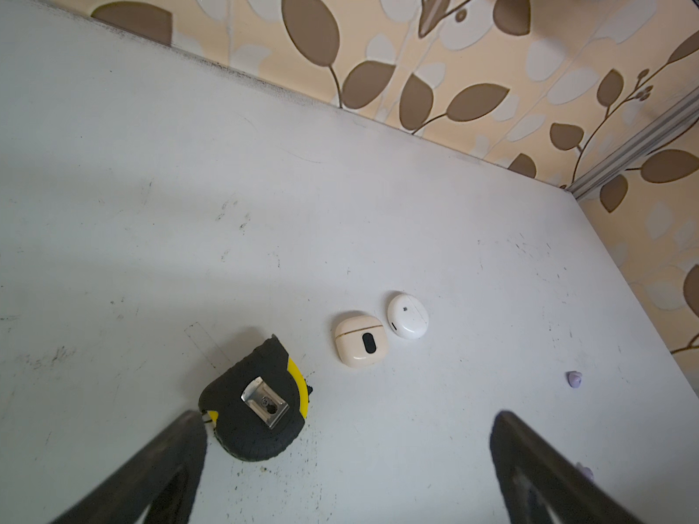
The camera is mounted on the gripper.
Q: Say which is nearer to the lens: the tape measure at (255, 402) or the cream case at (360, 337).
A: the tape measure
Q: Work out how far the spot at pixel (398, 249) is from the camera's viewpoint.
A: 40.0 centimetres
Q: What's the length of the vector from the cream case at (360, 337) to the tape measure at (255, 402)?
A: 11.0 centimetres
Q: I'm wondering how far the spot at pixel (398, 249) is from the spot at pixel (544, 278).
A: 29.6 centimetres
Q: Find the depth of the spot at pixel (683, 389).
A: 50.9 centimetres
